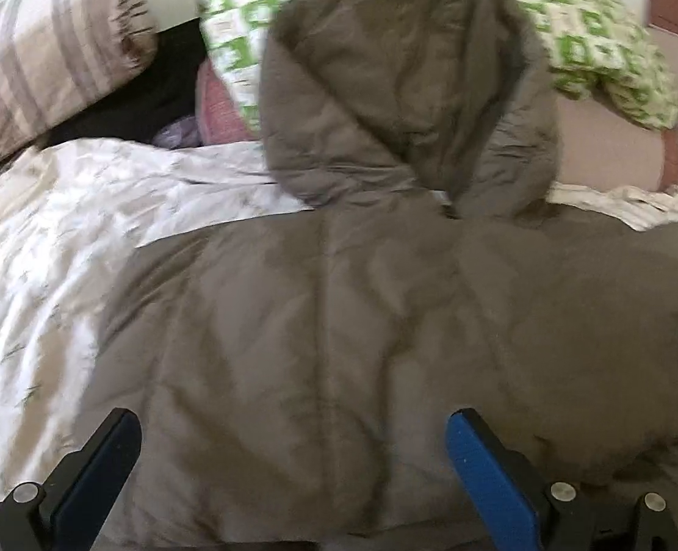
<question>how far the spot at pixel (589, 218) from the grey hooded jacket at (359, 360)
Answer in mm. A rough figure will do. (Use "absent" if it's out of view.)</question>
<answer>~332 mm</answer>
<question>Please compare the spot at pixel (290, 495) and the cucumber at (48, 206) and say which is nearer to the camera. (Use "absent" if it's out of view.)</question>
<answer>absent</answer>
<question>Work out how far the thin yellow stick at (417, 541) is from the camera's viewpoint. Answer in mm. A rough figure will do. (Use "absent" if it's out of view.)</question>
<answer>absent</answer>
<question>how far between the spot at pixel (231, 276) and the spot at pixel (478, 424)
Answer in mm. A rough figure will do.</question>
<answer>~132 mm</answer>
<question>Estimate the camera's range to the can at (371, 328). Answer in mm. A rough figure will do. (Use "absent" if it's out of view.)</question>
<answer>absent</answer>
